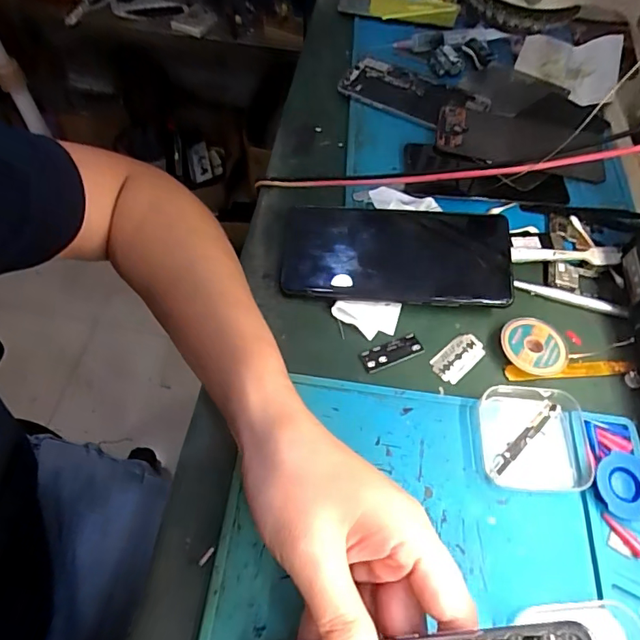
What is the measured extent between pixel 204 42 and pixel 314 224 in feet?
2.38

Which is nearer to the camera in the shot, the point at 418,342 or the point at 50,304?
the point at 418,342

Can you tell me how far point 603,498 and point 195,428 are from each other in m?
0.25

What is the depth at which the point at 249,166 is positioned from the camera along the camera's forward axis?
4.166ft

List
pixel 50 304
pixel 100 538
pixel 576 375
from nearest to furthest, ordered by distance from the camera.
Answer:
pixel 576 375 → pixel 100 538 → pixel 50 304

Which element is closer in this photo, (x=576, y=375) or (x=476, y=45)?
(x=576, y=375)

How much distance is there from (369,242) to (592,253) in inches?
6.74

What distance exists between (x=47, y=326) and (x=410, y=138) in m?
0.98

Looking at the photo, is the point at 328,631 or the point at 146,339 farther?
the point at 146,339

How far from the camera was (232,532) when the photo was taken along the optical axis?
26.8 cm

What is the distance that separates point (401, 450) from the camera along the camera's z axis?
0.30 metres

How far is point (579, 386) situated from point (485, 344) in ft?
0.22

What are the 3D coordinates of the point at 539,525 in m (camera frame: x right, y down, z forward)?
(0.127, 0.119, 0.282)

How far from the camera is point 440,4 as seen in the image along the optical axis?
51.9 centimetres

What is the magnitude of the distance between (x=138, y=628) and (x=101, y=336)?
99.1 cm

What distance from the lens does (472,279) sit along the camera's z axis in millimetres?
350

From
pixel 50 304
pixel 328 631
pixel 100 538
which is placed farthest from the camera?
pixel 50 304

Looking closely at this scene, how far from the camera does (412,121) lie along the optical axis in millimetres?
454

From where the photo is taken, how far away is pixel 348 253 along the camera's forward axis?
35.8 cm

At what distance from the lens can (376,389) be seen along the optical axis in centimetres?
32.2

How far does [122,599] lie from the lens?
0.43 metres

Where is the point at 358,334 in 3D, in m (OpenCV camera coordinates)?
(0.027, 0.010, 0.346)

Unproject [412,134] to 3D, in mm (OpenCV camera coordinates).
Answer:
(83, -168, 442)
